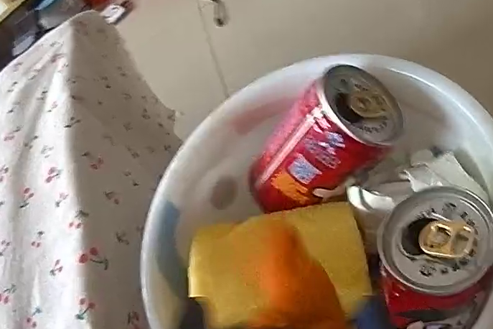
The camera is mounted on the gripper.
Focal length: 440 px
**Question:** Splitting the image with a vertical line between the yellow sponge located at (x=240, y=259) and the red can located at (x=329, y=141), is the red can located at (x=329, y=141) in the left or right part?
**Answer:** Right

**Question:** If y coordinates were measured upward from the bottom edge of the photo, which of the yellow sponge located at (x=240, y=259) or the red can located at (x=329, y=141) would have the smaller y?
**Answer:** The yellow sponge

**Question:** If you listed the objects in the order a Hebrew reader scans a line, which comes last, the red can located at (x=329, y=141) or the yellow sponge located at (x=240, y=259)?
**Answer:** The yellow sponge

